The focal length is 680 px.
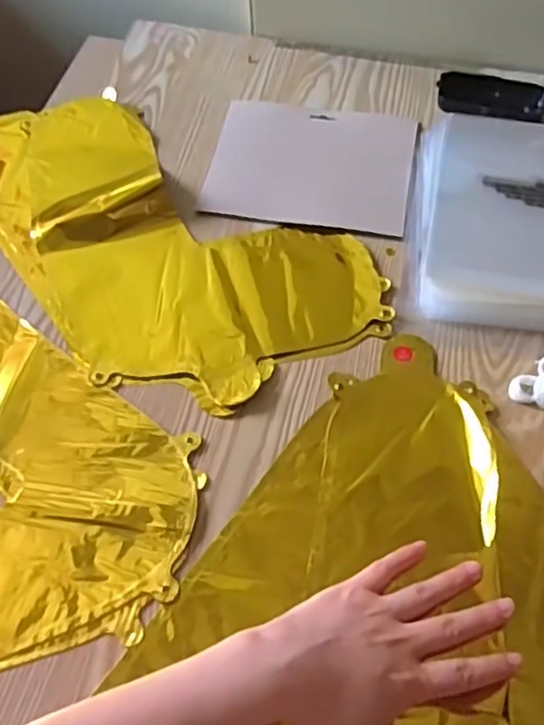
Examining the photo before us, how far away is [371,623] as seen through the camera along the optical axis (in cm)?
39.8

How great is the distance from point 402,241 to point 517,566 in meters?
0.305

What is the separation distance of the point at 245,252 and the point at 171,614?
12.50 inches

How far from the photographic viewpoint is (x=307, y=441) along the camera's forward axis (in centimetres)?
49.8

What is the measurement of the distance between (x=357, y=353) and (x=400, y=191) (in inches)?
8.51

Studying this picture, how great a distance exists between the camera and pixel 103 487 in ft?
1.591

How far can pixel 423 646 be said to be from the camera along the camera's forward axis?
39.9 centimetres

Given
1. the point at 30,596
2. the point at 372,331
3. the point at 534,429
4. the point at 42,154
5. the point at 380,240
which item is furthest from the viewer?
the point at 42,154

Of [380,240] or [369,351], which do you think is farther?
[380,240]

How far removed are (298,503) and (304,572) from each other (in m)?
0.047

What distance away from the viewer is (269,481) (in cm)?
48.2

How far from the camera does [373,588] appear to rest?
422 millimetres

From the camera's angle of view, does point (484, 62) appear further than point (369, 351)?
Yes

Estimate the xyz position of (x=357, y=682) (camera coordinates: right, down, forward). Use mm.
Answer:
(47, 177, 371)

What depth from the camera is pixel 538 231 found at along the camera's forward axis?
57.8 centimetres

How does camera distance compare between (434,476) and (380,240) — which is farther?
(380,240)

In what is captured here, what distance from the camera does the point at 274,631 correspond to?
382 millimetres

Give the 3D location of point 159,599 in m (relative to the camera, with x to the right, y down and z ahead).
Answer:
(-0.072, 0.152, 0.437)

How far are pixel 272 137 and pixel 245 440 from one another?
1.147ft

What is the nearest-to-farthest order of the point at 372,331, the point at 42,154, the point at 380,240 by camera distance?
the point at 372,331 → the point at 380,240 → the point at 42,154

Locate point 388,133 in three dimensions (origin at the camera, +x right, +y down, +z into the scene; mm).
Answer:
(121, -238, 703)

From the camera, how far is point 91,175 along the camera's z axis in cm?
68.1

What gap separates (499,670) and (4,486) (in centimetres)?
34.8
